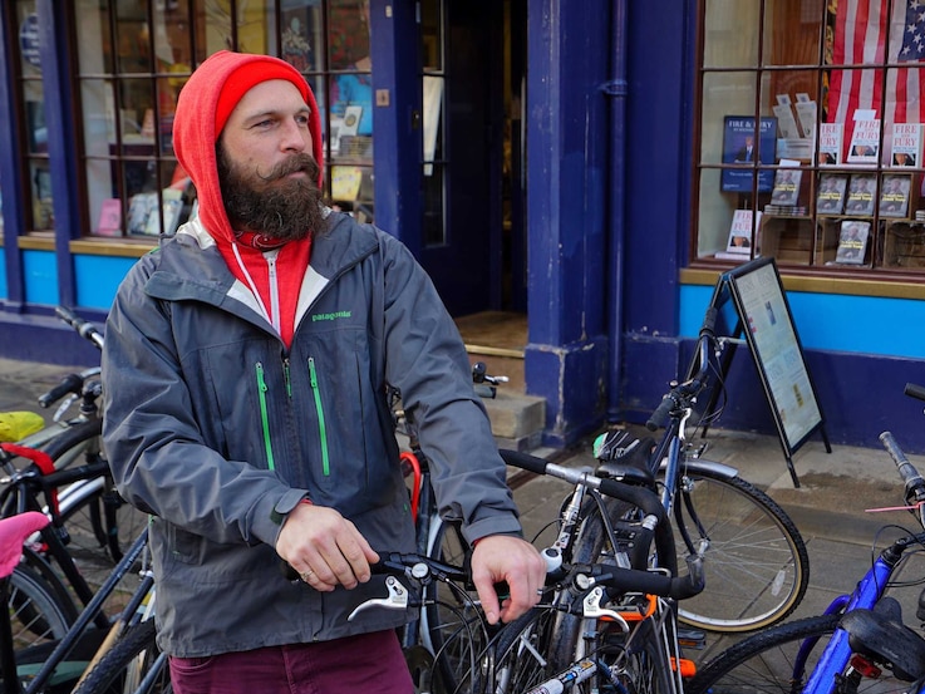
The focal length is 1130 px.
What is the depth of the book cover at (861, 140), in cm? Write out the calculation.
Endpoints: (867, 109), (861, 164)
Real size: about 31.0 cm
Size in pixels = sqrt((867 - 861)^2 + (164 - 109)^2) = 55 px
Distance = focal length * real size / size in pixels = 1130 * 31.0 / 55 = 636.9 cm
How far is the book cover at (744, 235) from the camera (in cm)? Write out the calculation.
Endpoints: (744, 209), (744, 255)
Real size: about 27.1 cm
Size in pixels = 255 - 209 = 46 px
Distance = focal length * real size / size in pixels = 1130 * 27.1 / 46 = 665.7 cm
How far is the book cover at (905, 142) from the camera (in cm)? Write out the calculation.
Endpoints: (907, 122), (907, 167)
Real size: about 24.5 cm
Size in pixels = 167 - 122 = 45 px
Distance = focal length * real size / size in pixels = 1130 * 24.5 / 45 = 615.2 cm
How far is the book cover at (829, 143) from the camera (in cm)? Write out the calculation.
Endpoints: (831, 122), (830, 164)
Real size: about 23.9 cm
Size in pixels = sqrt((831 - 830)^2 + (164 - 122)^2) = 42 px
Distance = focal length * real size / size in pixels = 1130 * 23.9 / 42 = 643.0 cm
